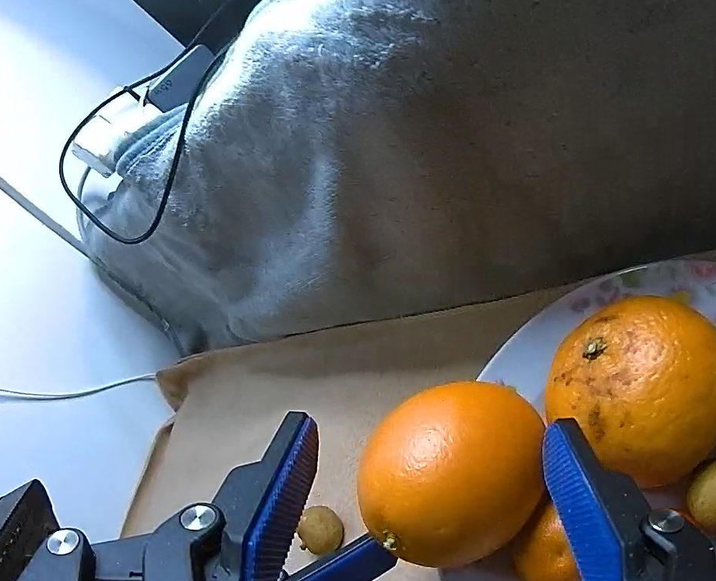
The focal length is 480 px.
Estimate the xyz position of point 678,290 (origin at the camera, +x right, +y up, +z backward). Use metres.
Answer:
(0.130, 0.001, -0.164)

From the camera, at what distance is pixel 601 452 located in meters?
0.133

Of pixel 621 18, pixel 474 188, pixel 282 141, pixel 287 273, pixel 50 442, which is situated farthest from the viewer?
pixel 50 442

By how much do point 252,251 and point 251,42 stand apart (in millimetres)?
135

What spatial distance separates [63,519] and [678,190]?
587 millimetres

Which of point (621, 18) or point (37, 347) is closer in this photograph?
point (621, 18)

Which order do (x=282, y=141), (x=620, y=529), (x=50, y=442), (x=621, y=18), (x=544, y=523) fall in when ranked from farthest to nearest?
(x=50, y=442)
(x=282, y=141)
(x=544, y=523)
(x=621, y=18)
(x=620, y=529)

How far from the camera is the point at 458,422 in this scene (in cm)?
14.5

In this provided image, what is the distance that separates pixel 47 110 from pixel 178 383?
36.2 cm

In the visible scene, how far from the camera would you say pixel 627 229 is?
175mm

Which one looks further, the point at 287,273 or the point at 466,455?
the point at 287,273

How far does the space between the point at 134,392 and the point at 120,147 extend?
312 mm

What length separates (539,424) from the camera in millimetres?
152

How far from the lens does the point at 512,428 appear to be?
0.475 feet

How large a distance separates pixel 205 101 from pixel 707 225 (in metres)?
0.249

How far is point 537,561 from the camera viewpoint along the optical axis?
141 mm

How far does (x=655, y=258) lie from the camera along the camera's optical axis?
182 millimetres

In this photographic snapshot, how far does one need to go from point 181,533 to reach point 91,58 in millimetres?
622

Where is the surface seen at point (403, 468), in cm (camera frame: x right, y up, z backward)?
(1.3, -5.5, -14.2)

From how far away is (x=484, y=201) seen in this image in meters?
0.187

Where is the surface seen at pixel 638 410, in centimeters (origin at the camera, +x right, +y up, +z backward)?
(8.4, -3.6, -12.4)

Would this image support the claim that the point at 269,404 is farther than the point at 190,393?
No

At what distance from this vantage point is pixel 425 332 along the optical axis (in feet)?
0.932
